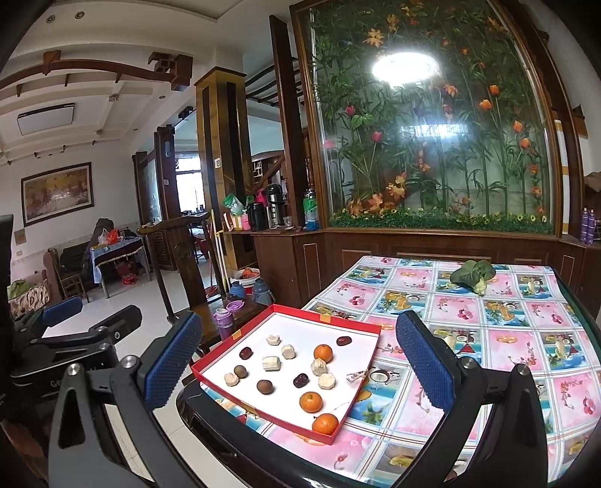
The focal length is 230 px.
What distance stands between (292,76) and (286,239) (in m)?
1.471

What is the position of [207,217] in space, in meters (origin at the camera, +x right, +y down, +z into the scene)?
(-0.539, -0.176, 1.298)

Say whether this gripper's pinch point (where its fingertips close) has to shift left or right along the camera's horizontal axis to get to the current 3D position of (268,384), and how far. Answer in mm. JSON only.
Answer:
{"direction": "left", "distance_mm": 46}

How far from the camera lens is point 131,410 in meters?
0.042

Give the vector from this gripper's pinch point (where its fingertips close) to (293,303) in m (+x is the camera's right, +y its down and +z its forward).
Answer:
(-0.040, 0.436, 1.775)

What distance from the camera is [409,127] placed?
1.247 meters

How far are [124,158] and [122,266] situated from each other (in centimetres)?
237.1

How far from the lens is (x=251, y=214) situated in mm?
1904

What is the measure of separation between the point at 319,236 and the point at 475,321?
140.6 cm

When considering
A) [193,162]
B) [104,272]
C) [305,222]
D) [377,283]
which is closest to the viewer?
[377,283]

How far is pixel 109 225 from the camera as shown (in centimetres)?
300.3

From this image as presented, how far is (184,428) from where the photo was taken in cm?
80.2

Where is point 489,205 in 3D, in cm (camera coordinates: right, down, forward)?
(123.5, -26.8, 109.0)

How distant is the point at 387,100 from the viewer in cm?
126.8

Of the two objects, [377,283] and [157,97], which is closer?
[377,283]

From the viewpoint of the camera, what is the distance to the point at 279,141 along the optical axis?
516.5 cm

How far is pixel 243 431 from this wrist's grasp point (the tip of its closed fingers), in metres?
0.257

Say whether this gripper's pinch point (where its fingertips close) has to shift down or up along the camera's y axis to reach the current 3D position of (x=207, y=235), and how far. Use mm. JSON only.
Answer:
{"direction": "up", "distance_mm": 109}

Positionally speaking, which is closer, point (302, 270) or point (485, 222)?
point (485, 222)

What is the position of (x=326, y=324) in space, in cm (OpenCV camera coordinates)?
(6.3, 16.7, 47.8)

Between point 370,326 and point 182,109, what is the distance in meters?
3.580

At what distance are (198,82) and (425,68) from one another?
7.796 feet

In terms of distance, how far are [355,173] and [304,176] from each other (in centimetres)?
46.0

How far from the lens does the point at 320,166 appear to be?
1.648 metres

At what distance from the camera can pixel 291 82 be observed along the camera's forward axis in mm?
1649

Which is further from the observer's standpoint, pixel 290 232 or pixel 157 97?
pixel 157 97

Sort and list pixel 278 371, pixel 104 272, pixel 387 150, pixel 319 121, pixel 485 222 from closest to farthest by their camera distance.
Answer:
pixel 278 371 → pixel 485 222 → pixel 387 150 → pixel 319 121 → pixel 104 272
